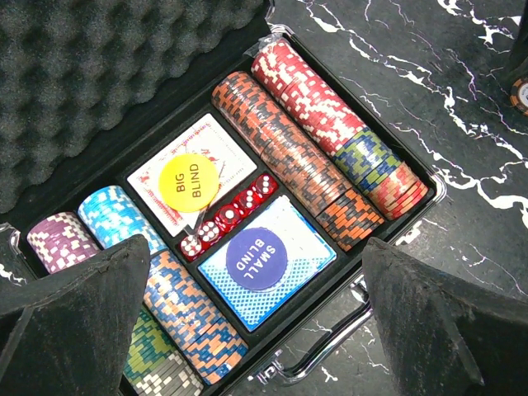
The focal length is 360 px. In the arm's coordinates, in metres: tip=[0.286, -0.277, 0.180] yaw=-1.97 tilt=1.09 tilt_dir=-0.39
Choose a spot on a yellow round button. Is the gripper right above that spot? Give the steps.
Yellow round button: pixel (188, 183)
Where the gripper would land: (258, 259)
Gap right in the image ≈ -0.057 m
Gap up in the image ≈ 0.060 m
Image right, in the arm's axes = (cos(yaw), sin(yaw)) = (cos(-1.97), sin(-1.97)) = (-0.389, -0.921)
Image up, in the arm's axes = (-sin(yaw), cos(yaw)) = (0.921, -0.389)
Move = gap right × image right + gap up × image up = -0.057 × (-0.389, -0.921) + 0.060 × (0.921, -0.389) = (0.077, 0.029) m
Target = tip + move = (0.286, -0.277) + (0.077, 0.029) = (0.363, -0.248) m
Distance to move = √(0.077² + 0.029²) = 0.082 m
Lined up (within 0.02 m)? 0.082 ≥ 0.02, so no
